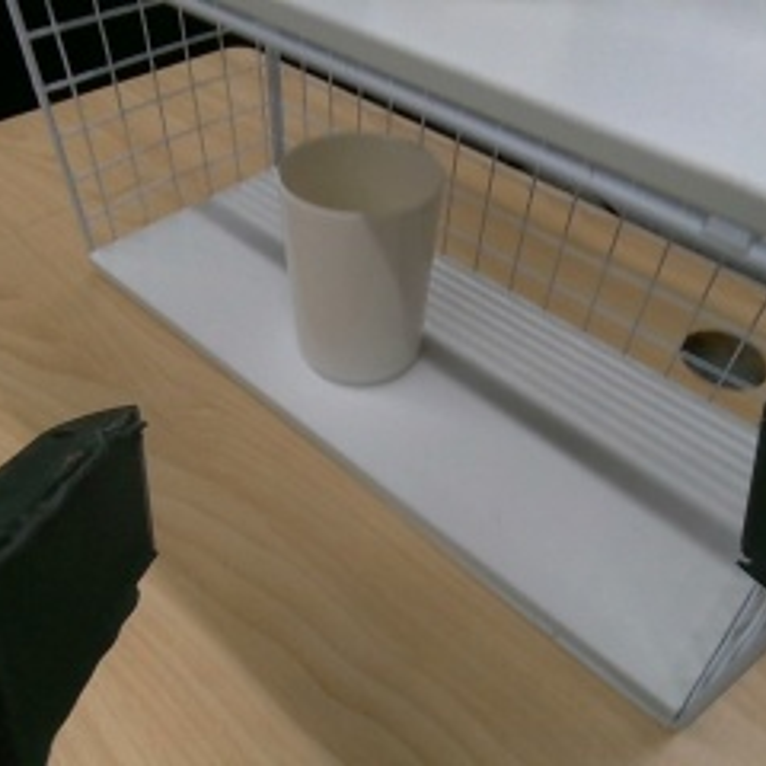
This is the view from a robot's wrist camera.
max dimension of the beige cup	11.9 cm
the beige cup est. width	6.5 cm
